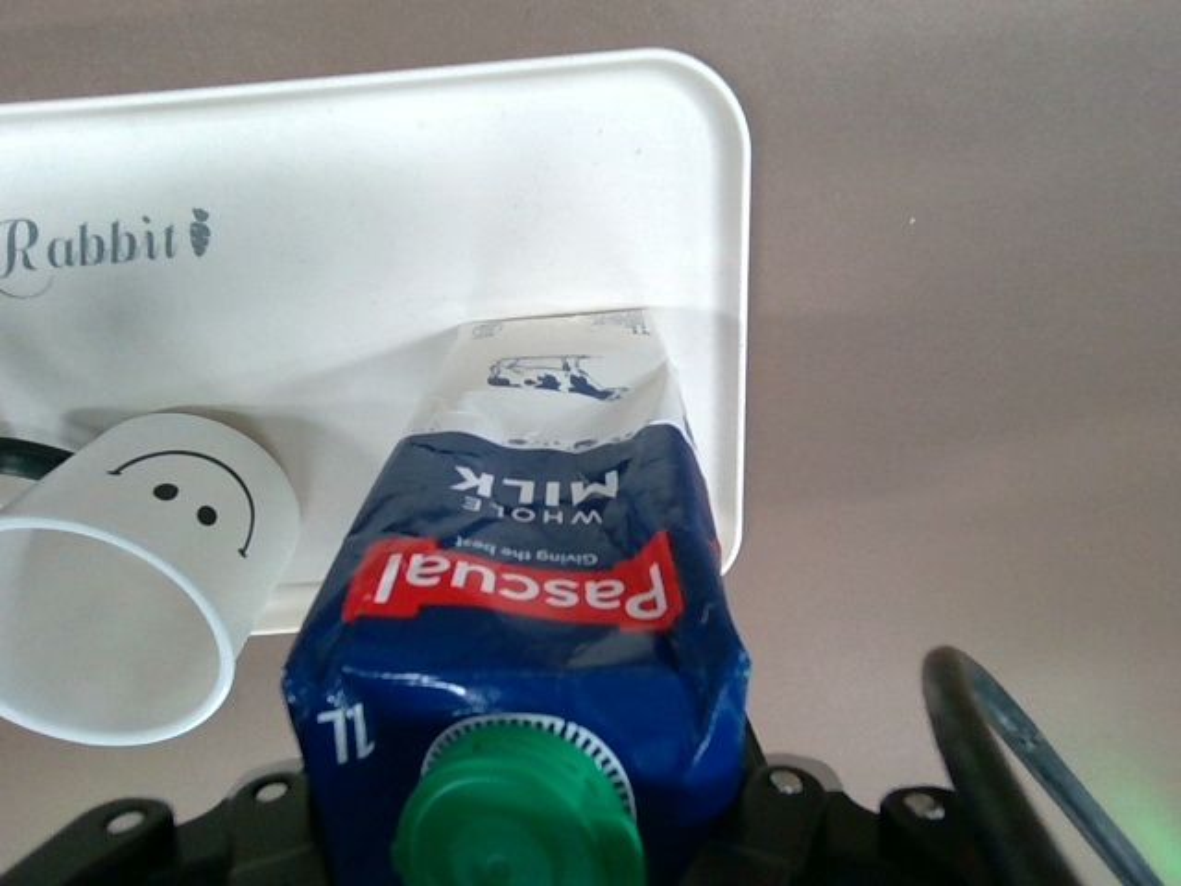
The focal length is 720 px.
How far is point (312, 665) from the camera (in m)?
0.106
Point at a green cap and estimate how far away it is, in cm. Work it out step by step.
Pixel: (513, 807)
Endpoints: (406, 804), (624, 804)
Span in the image = 624 - 406 = 218 px
Physical span ≈ 3.0 cm
Distance = focal length * physical span / span in the image = 720 * 3.0 / 218 = 9.9 cm
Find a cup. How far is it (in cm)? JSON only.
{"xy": [144, 552], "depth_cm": 21.5}
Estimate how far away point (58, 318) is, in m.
0.265
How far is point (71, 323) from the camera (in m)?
0.266
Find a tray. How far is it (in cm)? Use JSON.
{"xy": [264, 257], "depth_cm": 25.8}
